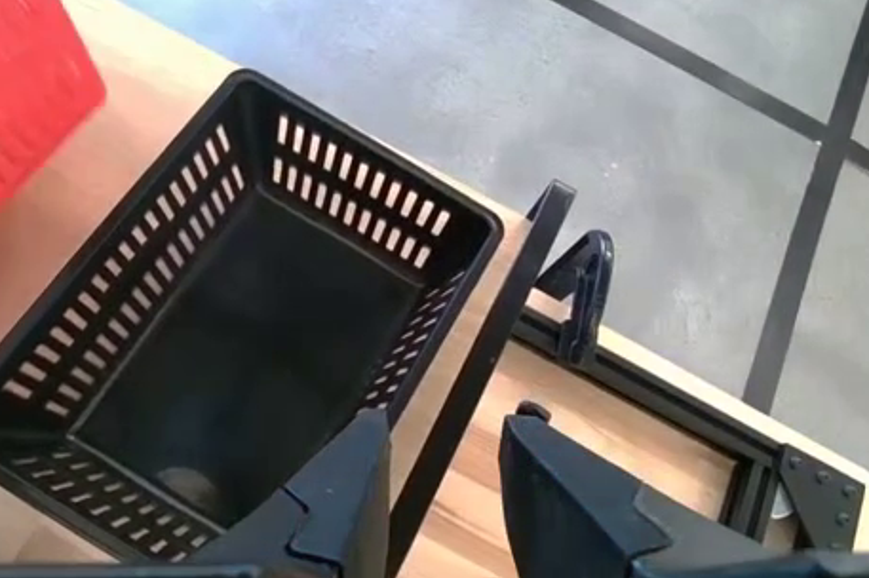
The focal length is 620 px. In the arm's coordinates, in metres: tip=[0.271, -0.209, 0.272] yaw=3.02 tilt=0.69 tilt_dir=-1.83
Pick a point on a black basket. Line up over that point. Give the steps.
Black basket: at (246, 346)
Going straight down, the gripper lands at: (377, 488)
Gap right in the image: about -0.054 m
Gap up in the image: about 0.054 m
Image right, in the arm's axes = (cos(yaw), sin(yaw)) = (cos(3.02), sin(3.02)) = (-0.993, 0.121)
Image up, in the arm's axes = (-sin(yaw), cos(yaw)) = (-0.121, -0.993)
Move = gap right * image right + gap up * image up = -0.054 * (-0.993, 0.121) + 0.054 * (-0.121, -0.993) = (0.047, -0.060) m
Target = tip + move = (0.271, -0.209) + (0.047, -0.060) = (0.318, -0.269) m
Length of the move = sqrt(0.047^2 + (-0.060)^2) = 0.076 m
Lined up to begin with (within 0.02 m)? 0.076 >= 0.02, so no
